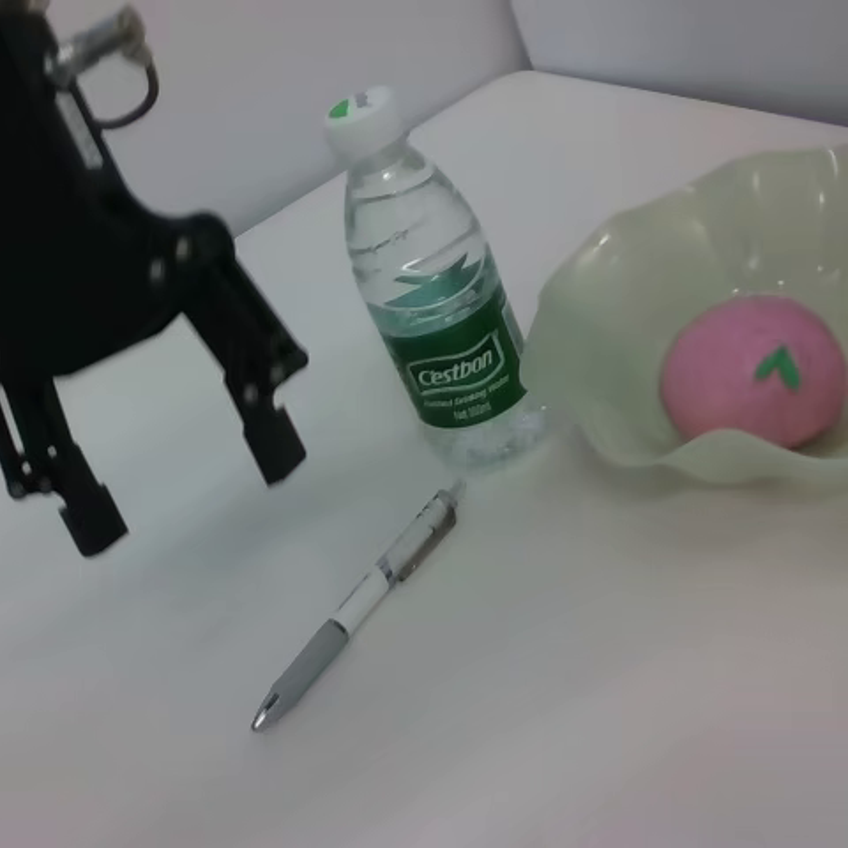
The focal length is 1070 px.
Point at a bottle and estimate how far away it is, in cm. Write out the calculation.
Pixel: (439, 310)
Edge pixels: (347, 99), (510, 458)
Size in the image = √((510 − 347)² + (458 − 99)²) = 394 px
Physical size ≈ 17.8 cm
Distance from the camera = focal length × physical size / size in the image = 1070 × 17.8 / 394 = 48.3 cm
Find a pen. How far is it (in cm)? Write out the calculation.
Pixel: (355, 610)
Edge pixels: (255, 730), (454, 498)
Size in the image = √((454 − 255)² + (730 − 498)²) = 306 px
Physical size ≈ 13.6 cm
Distance from the camera = focal length × physical size / size in the image = 1070 × 13.6 / 306 = 47.6 cm
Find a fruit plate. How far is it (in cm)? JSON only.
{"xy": [603, 380], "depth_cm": 47.0}
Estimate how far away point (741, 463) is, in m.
0.391
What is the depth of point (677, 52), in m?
0.723
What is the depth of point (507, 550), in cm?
45.5
